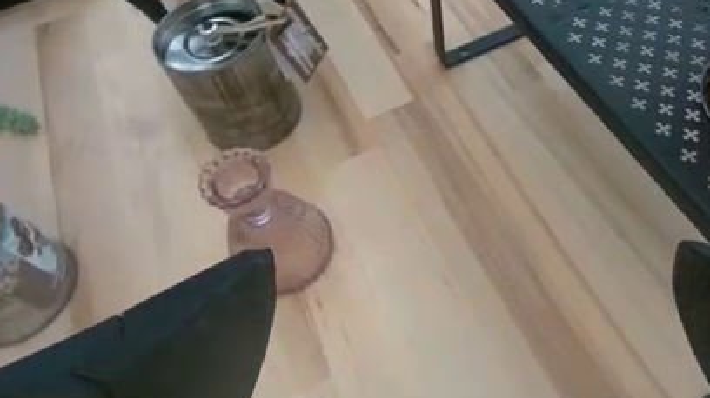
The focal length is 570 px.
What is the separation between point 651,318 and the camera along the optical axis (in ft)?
1.04

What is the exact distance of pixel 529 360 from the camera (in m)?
0.32

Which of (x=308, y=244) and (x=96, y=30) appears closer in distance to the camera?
(x=308, y=244)

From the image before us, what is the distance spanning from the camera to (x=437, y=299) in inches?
13.80

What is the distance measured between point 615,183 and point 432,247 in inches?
5.22

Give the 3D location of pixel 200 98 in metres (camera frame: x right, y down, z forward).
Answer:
(-0.101, -0.068, 0.391)

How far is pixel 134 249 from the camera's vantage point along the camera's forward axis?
41.3cm

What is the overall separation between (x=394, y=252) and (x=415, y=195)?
0.04 meters

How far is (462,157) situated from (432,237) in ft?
0.22

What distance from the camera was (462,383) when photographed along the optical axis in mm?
323

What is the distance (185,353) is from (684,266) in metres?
0.09

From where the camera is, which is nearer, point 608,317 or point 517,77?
point 608,317

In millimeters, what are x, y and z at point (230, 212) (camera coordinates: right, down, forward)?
(-67, 7, 321)

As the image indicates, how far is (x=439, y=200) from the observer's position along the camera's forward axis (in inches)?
15.17

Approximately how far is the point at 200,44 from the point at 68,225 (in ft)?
0.55

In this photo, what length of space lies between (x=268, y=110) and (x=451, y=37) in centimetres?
16.5

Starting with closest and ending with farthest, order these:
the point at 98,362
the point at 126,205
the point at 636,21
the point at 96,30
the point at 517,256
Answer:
the point at 98,362, the point at 636,21, the point at 517,256, the point at 126,205, the point at 96,30

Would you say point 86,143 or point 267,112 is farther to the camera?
point 86,143

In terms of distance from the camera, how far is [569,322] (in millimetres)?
327

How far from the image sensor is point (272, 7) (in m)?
0.39

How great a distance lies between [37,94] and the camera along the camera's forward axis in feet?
1.68

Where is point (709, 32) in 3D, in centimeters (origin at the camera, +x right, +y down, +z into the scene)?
(17.0, -8.0, 24.7)

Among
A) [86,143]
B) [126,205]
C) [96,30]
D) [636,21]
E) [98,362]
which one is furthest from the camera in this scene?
[96,30]
